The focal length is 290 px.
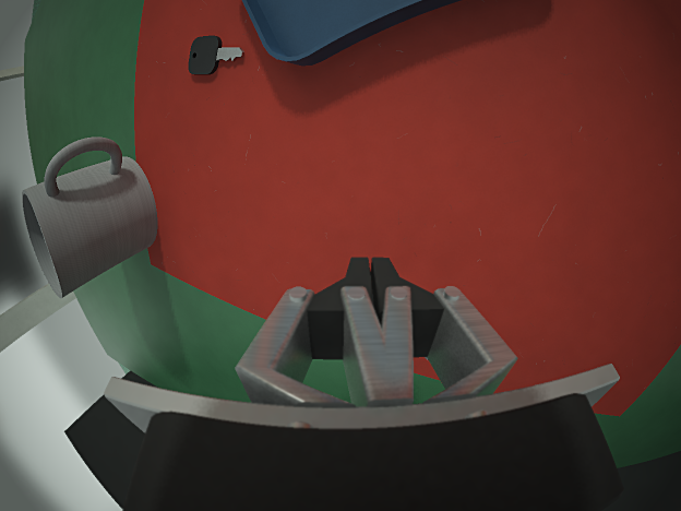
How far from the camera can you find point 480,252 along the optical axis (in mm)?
135

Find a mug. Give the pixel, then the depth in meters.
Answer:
[88,215], 0.153 meters

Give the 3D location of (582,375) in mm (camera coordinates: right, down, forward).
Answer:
(60, 30, 51)

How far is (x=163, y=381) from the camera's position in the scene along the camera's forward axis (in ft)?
1.292

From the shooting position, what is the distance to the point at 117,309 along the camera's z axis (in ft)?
1.147

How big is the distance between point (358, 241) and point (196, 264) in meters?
0.141

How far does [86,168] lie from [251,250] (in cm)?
16.3

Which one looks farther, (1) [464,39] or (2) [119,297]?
(2) [119,297]

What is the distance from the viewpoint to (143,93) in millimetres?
168

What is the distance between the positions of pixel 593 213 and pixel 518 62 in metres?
0.079

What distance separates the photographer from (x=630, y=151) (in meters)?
0.083

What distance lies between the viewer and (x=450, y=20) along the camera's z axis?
0.094 metres

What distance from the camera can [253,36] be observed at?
0.126 m

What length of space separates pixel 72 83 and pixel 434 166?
0.410 m

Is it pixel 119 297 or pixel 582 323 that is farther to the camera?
pixel 119 297

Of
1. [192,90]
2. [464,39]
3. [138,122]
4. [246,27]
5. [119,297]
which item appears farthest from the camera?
[119,297]

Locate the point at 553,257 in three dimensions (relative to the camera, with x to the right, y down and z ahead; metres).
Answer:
(0.108, 0.001, 0.121)

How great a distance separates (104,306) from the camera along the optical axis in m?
0.377

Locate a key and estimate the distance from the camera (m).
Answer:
(210, 55), 0.135 m
